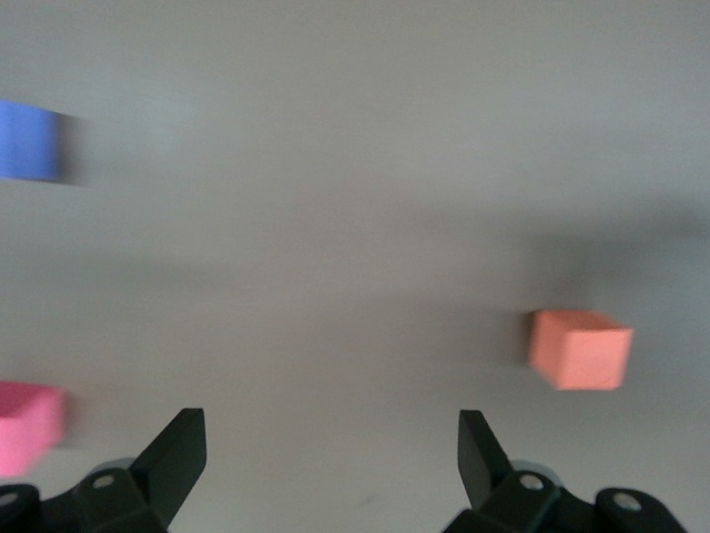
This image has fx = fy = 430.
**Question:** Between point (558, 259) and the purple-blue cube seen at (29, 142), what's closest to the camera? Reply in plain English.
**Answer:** The purple-blue cube seen at (29, 142) is closest.

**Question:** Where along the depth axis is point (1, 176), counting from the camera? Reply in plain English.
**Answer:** The depth is 34.0 cm.

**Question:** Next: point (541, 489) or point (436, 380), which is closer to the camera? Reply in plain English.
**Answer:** It looks like point (541, 489) is nearer.

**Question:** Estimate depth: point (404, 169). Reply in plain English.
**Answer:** 41.4 cm or so.

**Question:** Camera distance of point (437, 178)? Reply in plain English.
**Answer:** Point (437, 178) sits about 41.8 cm away.

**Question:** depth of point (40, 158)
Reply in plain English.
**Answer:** 37.6 cm or so.

